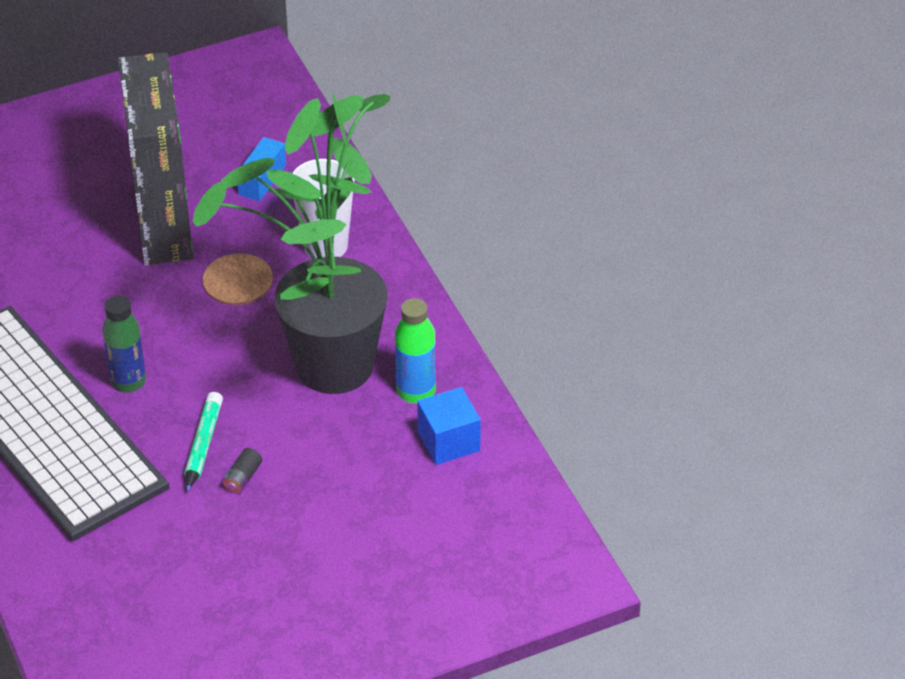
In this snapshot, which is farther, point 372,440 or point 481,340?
point 481,340

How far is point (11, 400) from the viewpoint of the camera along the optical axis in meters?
3.005

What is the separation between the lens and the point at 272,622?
2.796 metres

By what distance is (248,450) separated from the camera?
2.935 metres

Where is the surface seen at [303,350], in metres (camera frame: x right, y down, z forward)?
(-0.173, 0.013, 2.968)

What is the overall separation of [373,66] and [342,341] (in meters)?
1.553

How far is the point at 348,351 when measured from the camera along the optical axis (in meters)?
2.961

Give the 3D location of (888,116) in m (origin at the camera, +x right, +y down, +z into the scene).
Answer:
(0.740, -0.378, 4.321)

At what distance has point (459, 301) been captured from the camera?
4.022 m

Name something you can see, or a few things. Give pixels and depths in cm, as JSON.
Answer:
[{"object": "bottle", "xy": [123, 346], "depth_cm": 297.5}]

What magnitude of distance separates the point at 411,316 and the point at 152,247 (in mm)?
410

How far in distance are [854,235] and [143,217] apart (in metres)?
1.435

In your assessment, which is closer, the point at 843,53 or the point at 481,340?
the point at 481,340

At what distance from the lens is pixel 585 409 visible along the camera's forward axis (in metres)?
3.863

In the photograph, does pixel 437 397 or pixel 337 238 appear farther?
pixel 337 238

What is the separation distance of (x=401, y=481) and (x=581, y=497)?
0.848 metres

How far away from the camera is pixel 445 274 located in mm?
4063

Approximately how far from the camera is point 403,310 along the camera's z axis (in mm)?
2931
